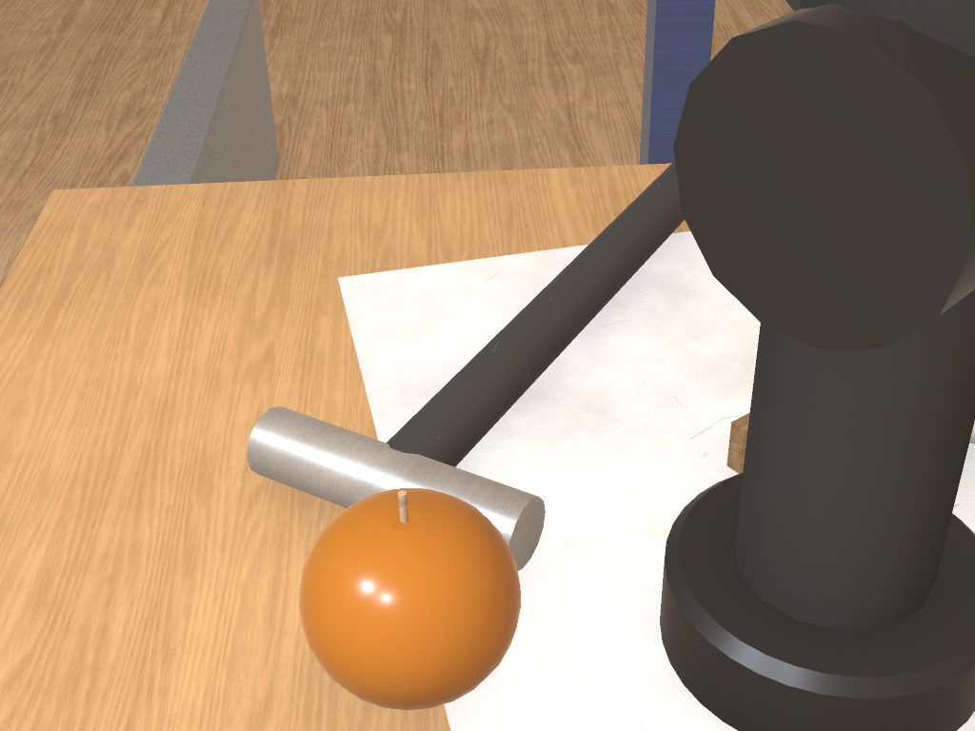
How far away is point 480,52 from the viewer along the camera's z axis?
2.637 metres

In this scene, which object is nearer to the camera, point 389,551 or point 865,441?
point 865,441

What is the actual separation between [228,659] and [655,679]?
13.6 cm

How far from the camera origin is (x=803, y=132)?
0.274 metres

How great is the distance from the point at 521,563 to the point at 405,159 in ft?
6.049

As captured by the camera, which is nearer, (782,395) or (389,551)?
(782,395)

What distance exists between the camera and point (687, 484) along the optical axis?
466 mm

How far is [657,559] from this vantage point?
434 mm

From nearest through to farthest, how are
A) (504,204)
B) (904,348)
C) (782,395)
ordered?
(904,348) < (782,395) < (504,204)

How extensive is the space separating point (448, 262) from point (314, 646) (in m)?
0.279

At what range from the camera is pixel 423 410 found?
46.8cm

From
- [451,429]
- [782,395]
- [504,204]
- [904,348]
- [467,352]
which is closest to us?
[904,348]

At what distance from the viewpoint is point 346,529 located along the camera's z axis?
0.364m

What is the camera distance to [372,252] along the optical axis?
2.026 ft

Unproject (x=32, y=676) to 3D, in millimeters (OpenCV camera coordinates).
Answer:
(-144, 98, 397)

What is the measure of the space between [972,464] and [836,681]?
162 mm

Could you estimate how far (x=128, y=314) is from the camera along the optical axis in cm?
57.5

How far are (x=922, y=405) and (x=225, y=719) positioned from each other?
0.222m

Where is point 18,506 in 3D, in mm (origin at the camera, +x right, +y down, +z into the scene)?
(-174, 52, 465)

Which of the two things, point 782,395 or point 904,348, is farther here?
point 782,395

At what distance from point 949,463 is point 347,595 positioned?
6.57 inches

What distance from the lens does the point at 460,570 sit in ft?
1.157

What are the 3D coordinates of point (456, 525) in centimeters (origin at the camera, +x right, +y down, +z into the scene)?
(-0.9, 4.6, 36.2)
